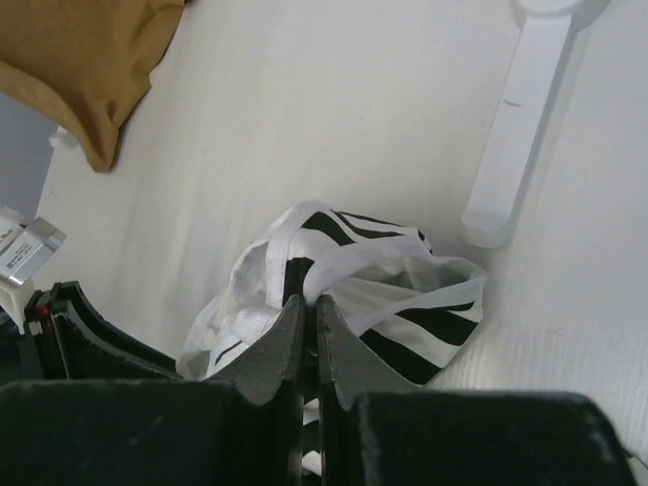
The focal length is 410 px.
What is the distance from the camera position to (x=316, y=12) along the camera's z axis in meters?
0.410

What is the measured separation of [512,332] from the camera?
0.268 meters

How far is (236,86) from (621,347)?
16.29 inches

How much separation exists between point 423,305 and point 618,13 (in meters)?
0.240

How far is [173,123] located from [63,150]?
0.258 m

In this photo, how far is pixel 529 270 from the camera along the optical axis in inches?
10.60

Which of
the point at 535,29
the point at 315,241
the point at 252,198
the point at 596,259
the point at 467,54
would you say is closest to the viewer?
the point at 315,241

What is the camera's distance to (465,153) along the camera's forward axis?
0.306 metres

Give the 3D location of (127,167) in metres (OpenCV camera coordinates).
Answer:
(-0.254, -0.097, 0.531)

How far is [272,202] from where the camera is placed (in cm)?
39.2

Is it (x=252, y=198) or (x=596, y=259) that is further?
(x=252, y=198)

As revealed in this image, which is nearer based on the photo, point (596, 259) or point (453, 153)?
point (596, 259)

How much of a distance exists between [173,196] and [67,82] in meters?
0.224

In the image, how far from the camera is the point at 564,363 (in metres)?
0.250

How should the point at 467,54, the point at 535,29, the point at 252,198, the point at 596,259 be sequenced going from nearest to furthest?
the point at 596,259 → the point at 535,29 → the point at 467,54 → the point at 252,198

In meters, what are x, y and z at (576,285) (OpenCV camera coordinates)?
(0.157, 0.027, 0.254)

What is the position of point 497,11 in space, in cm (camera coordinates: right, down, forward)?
(13.2, -17.7, 31.4)

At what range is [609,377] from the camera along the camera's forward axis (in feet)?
0.779

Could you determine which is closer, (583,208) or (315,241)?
(315,241)

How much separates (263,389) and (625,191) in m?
0.272

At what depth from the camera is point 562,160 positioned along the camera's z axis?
0.272m

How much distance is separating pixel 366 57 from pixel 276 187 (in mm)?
143

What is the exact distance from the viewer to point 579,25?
0.906 feet
